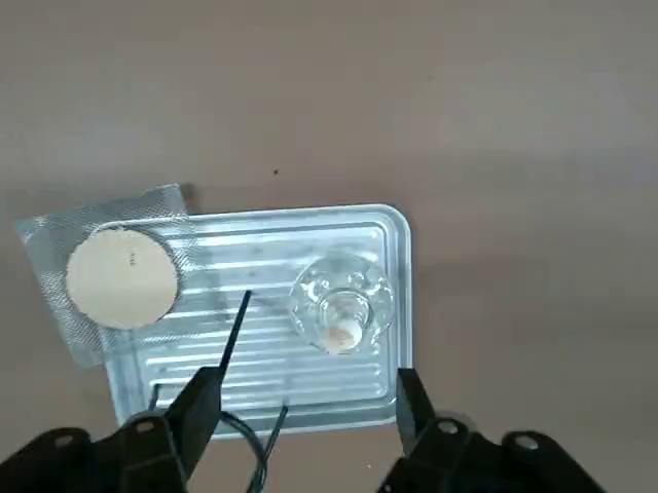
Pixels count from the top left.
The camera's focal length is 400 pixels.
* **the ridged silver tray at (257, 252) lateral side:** Left.
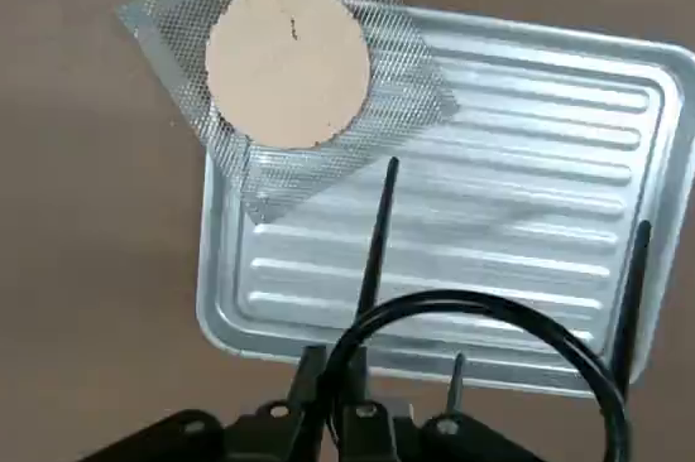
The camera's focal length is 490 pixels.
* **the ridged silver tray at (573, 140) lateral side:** Right.
